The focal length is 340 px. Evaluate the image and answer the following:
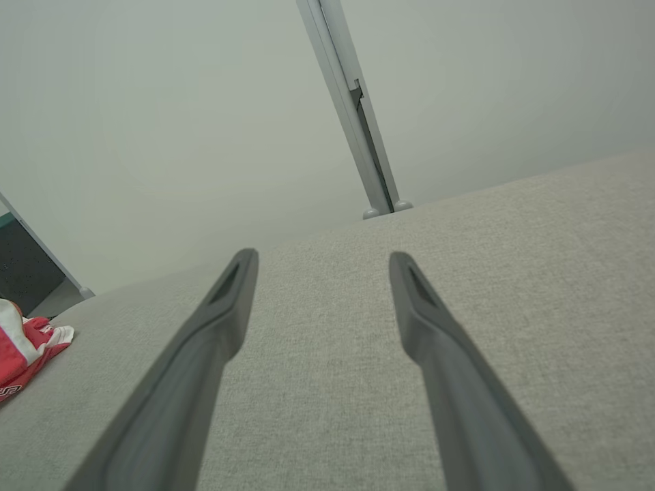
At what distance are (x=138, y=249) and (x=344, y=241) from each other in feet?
2.47

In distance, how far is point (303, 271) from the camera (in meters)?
0.37

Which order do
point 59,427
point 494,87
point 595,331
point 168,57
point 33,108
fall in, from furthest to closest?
point 33,108 → point 168,57 → point 494,87 → point 59,427 → point 595,331

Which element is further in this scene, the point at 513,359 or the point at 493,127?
the point at 493,127

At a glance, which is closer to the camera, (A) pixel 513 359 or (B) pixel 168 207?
(A) pixel 513 359

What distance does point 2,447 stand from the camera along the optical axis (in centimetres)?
31.1

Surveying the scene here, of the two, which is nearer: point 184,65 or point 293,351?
point 293,351

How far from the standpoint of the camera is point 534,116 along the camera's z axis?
0.57m

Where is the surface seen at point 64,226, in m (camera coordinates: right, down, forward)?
(-0.743, -0.055, 0.922)

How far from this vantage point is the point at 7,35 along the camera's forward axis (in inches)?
25.79

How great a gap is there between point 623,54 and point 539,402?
2.036ft

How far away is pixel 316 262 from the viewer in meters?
0.38

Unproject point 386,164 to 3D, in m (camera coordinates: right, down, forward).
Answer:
(0.119, -0.165, 0.670)

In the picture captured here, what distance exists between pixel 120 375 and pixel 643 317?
1.403ft

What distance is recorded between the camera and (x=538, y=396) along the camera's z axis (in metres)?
0.17

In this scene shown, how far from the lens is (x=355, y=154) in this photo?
0.67 metres

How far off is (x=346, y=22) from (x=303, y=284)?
0.47m

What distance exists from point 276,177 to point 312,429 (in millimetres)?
592

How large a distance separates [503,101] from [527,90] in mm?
39

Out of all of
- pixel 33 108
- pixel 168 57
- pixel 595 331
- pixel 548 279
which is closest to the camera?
pixel 595 331

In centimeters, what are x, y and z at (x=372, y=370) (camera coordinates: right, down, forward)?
(3.1, 8.5, 22.6)

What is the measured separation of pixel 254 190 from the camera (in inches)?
29.69

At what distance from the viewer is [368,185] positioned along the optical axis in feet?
2.31
